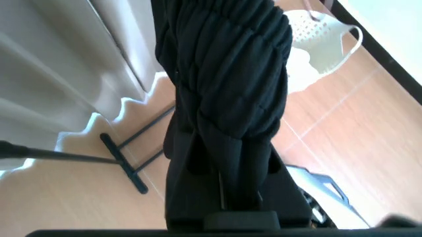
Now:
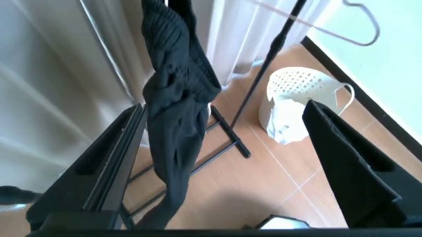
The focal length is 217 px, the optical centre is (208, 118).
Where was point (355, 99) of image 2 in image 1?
[361, 43]
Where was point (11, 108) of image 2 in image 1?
out of view
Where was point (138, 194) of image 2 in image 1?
[141, 152]
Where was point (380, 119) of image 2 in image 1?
[385, 65]
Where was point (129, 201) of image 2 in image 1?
[133, 159]
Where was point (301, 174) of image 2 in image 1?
[302, 125]
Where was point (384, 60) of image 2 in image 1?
out of view
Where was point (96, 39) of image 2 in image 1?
out of view
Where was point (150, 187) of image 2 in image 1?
[153, 145]
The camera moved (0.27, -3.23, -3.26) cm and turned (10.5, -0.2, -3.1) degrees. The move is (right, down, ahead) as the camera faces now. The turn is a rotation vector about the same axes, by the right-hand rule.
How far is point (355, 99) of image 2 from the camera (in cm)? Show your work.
Match in image 1: (361, 43)
Lens distortion: small
With the camera's turn undone = (361, 43) rotated by (-10.5, 0.2, 3.1) degrees = (358, 93)
Disparity in y = 93 − 99 = -6 px, too small to triangulate
Estimated depth ≈ 162.4 cm
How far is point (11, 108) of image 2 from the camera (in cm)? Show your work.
Match in image 1: out of view, so can't triangulate
Estimated depth ≈ 63.7 cm
